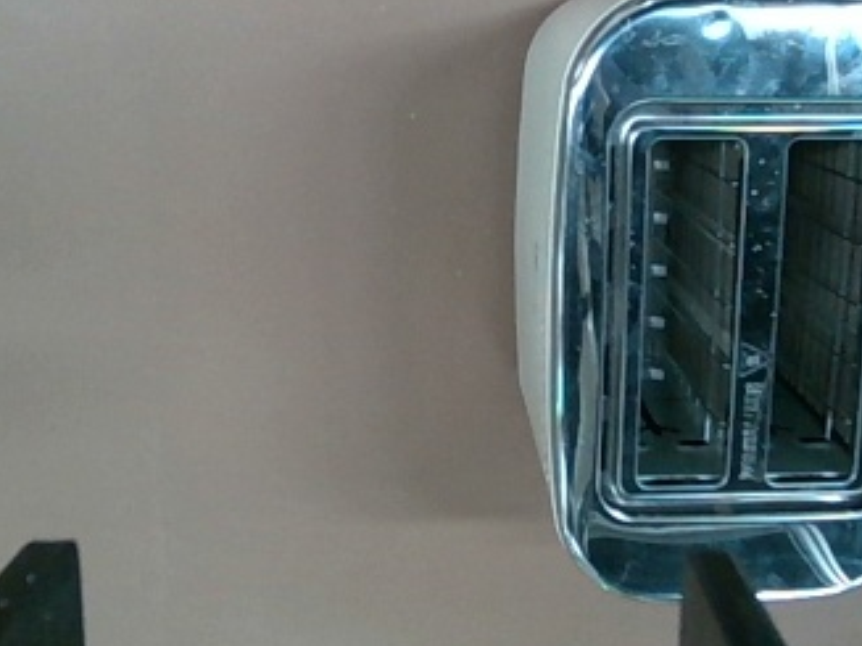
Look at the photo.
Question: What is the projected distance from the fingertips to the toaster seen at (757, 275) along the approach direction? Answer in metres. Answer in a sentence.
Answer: Along the gripper's pointing direction, the toaster seen at (757, 275) lies ahead of the fingertips by 0.223m.

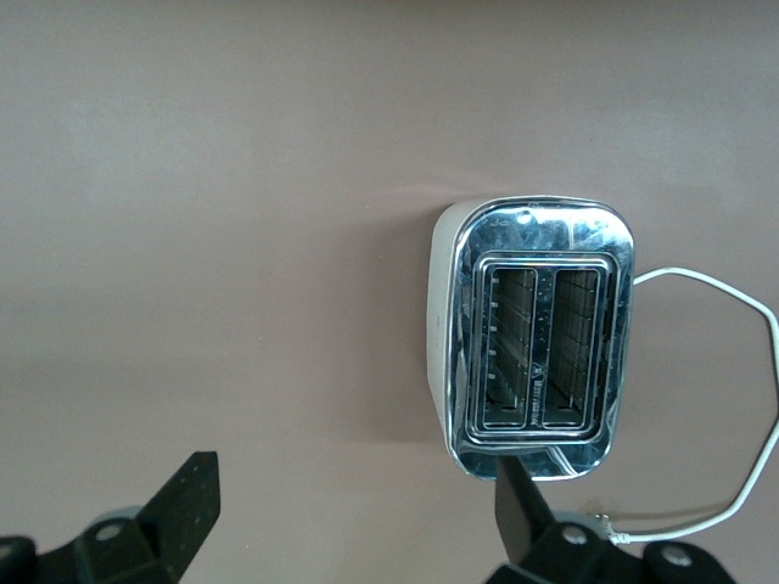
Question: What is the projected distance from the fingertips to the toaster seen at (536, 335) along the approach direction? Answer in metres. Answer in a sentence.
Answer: Along the gripper's pointing direction, the toaster seen at (536, 335) lies ahead of the fingertips by 0.227m.

